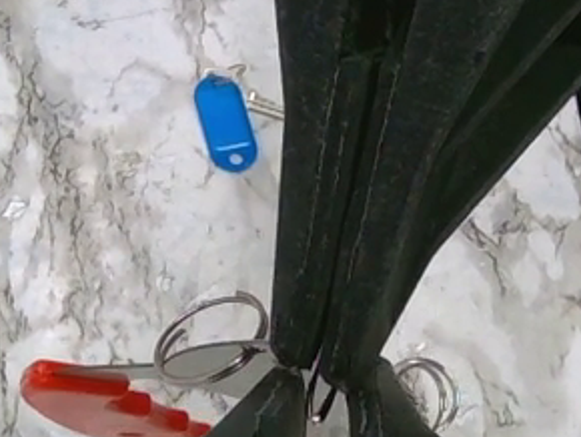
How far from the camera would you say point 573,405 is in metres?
0.339

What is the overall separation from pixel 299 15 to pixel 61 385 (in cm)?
9.8

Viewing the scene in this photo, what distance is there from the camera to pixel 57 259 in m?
0.332

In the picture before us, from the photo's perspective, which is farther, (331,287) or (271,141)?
(271,141)

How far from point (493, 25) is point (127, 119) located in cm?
28.7

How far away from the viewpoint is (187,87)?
377 millimetres

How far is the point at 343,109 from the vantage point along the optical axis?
0.106 m

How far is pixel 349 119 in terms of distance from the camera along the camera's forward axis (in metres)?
0.106

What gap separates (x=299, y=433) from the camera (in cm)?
13.1

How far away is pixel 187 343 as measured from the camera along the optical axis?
32.5cm

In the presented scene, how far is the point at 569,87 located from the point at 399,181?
2.10 inches

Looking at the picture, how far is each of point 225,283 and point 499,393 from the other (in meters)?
0.130

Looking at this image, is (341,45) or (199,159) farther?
(199,159)

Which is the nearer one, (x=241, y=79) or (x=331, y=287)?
(x=331, y=287)

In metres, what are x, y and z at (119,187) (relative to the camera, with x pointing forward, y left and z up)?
(0.350, 0.073, 0.013)

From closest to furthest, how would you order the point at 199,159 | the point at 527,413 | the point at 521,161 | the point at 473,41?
1. the point at 473,41
2. the point at 527,413
3. the point at 199,159
4. the point at 521,161

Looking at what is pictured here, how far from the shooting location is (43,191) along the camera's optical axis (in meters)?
0.344

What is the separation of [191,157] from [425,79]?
26.8cm

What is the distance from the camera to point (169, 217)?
1.140ft

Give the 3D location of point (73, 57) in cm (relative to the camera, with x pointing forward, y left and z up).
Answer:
(37.4, 9.8, 7.3)

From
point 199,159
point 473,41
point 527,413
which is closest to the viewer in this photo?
point 473,41

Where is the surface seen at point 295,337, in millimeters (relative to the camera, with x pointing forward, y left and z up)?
(119, -1, -18)

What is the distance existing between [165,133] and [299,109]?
0.263 meters
